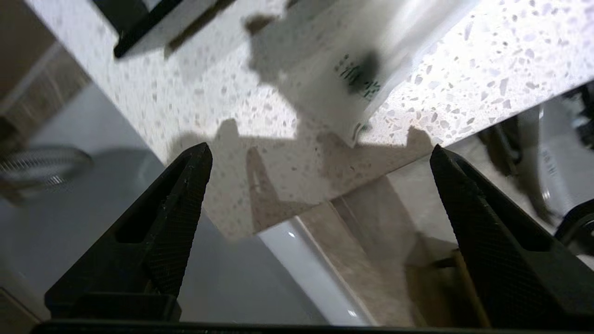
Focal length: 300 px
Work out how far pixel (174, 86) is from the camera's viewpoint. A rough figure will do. 170 millimetres
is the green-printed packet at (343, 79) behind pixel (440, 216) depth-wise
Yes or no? no
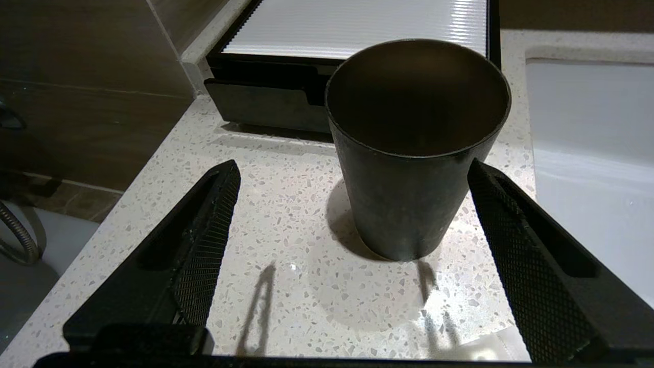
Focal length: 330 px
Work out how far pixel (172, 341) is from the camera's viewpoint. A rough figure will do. 62 millimetres
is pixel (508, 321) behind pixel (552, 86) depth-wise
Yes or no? no
